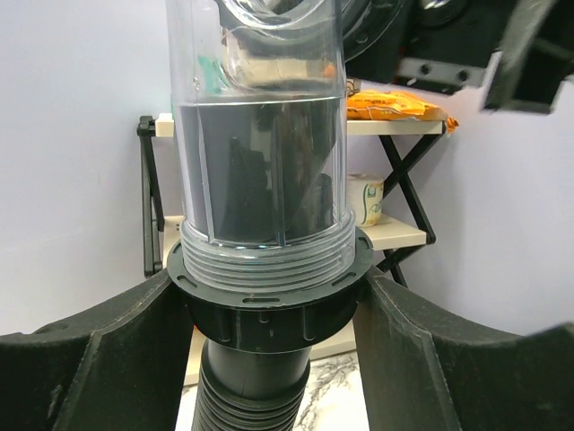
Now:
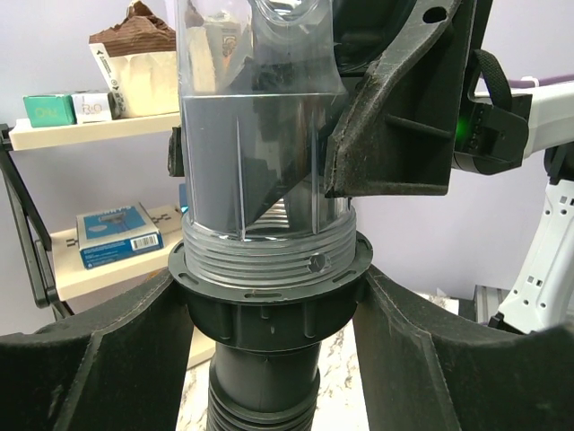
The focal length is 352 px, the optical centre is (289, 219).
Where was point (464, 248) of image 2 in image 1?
out of view
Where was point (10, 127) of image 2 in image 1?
[154, 119]
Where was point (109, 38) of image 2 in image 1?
hidden
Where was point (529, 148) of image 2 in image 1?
out of view
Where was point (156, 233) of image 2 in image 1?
hidden
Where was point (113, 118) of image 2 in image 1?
hidden
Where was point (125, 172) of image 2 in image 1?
hidden
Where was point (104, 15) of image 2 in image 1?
hidden
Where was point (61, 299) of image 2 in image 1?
hidden
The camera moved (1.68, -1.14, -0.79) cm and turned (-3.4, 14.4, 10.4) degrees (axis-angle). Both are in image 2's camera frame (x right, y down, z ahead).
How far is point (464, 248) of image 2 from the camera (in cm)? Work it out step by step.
In image 1: out of view, so can't triangulate
Depth by eye ≈ 76.3 cm
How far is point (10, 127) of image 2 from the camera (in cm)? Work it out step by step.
In image 1: (154, 119)
Lens distortion: small
Corrected for the turn = (154, 119) rotated by (3.4, -14.4, -10.4) degrees = (13, 118)
Disparity in y = 118 - 127 = -9 px, too small to triangulate
Depth by eye ≈ 57.8 cm
